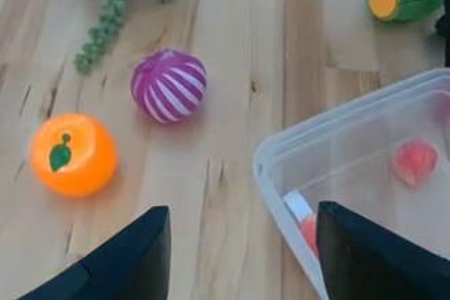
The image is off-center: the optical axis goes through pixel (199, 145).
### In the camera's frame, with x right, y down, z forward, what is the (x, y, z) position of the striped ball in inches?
-0.8, -1.8, 11.9

